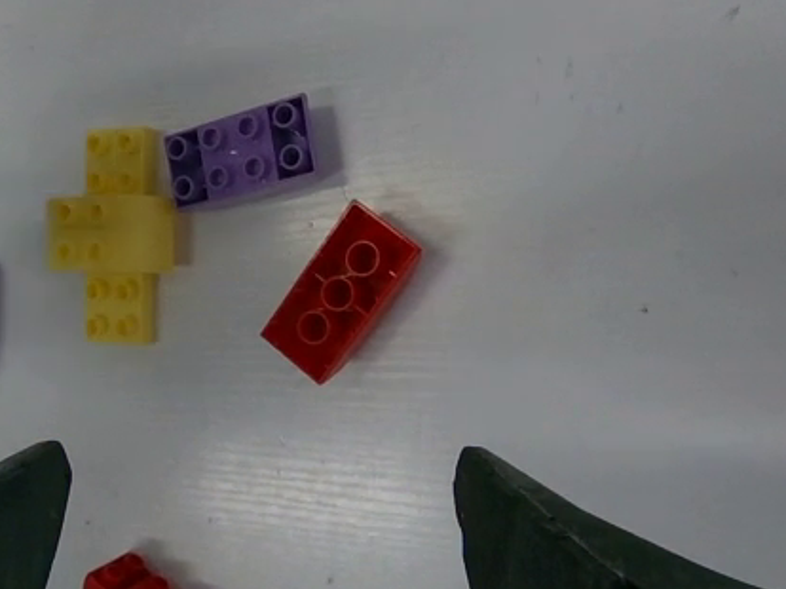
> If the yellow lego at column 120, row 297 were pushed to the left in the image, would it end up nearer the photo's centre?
no
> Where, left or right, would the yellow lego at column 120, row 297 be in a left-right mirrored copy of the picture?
right
